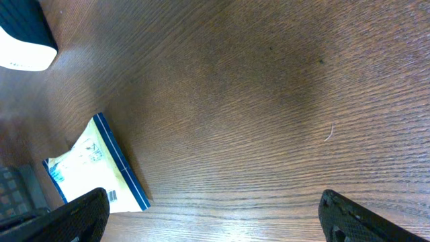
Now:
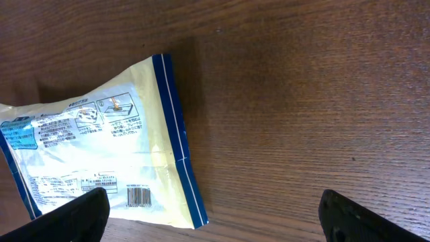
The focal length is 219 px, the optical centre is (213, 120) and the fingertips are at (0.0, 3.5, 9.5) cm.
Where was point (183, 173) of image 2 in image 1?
[127, 177]
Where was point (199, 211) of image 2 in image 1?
[142, 199]
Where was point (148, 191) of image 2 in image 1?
[114, 192]
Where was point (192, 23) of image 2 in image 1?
[108, 92]
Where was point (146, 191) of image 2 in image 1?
[114, 192]
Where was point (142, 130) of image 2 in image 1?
[102, 156]
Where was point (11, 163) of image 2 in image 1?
[60, 191]
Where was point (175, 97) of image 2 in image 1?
[110, 134]
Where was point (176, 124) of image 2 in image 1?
[114, 149]
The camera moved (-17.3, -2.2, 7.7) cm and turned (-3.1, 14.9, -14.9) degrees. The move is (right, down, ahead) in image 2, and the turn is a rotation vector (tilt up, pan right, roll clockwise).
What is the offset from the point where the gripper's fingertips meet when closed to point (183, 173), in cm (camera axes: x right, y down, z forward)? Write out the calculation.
Same point in image 1: (127, 177)
Lens distortion: small
Without the rotation = (127, 177) rotated by (3.1, -14.9, 14.9) degrees = (41, 137)
Disparity in x = 41 - 183 = -142 px
Pixels from centre = 41 - 213 = -172 px
Depth = (focal length * move right - pixels from centre * move ahead) / disparity = (219 * (-17.3) - (-172) * 7.7) / (-142) = (-3788.7 - (-1324.4)) / (-142) = -2464.3 / (-142) = 17.4 cm
Right of the camera = (x - centre x) * depth / focal length = (183 - 213) * 17.4 / 219 = -2.4 cm
Down from the camera = (y - centre y) * depth / focal length = (173 - 120) * 17.4 / 219 = 4.2 cm
Offset = (right, down, depth) - fingertips = (-2.4, 4.2, 17.4) - (0.0, 3.5, 9.5) = (-2.4, 0.7, 7.9) cm
Between the fingers? no
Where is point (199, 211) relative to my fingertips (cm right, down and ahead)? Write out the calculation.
Same point in image 1: (142, 199)
Lens distortion: small
Without the rotation = (142, 199) rotated by (3.1, -14.9, 14.9) degrees = (54, 165)
Disparity in x = 54 - 199 = -145 px
Pixels from centre = 54 - 213 = -159 px
Depth = (focal length * move right - pixels from centre * move ahead) / disparity = (219 * (-17.3) - (-159) * 7.7) / (-145) = (-3788.7 - (-1224.3)) / (-145) = -2564.4 / (-145) = 17.7 cm
Right of the camera = (x - centre x) * depth / focal length = (199 - 213) * 17.7 / 219 = -1.1 cm
Down from the camera = (y - centre y) * depth / focal length = (211 - 120) * 17.7 / 219 = 7.4 cm
Offset = (right, down, depth) - fingertips = (-1.1, 7.4, 17.7) - (0.0, 3.5, 9.5) = (-1.1, 3.9, 8.2) cm
Between the fingers? no
